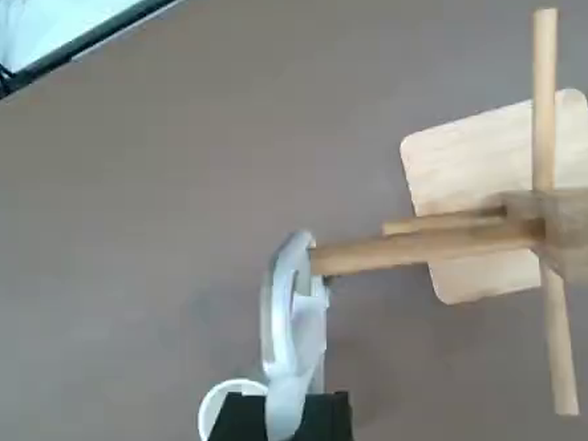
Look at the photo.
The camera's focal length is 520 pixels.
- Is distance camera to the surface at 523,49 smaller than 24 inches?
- Yes.
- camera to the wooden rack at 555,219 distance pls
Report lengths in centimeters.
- It's about 14.3 centimeters away.
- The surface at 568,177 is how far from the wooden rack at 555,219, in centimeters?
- Somewhere around 32.9 centimeters.
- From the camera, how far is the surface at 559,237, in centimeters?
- The depth is 14.0 centimeters.
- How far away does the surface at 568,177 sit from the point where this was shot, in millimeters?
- That's 428 millimeters.
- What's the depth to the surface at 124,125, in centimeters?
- Close to 57.8 centimeters.
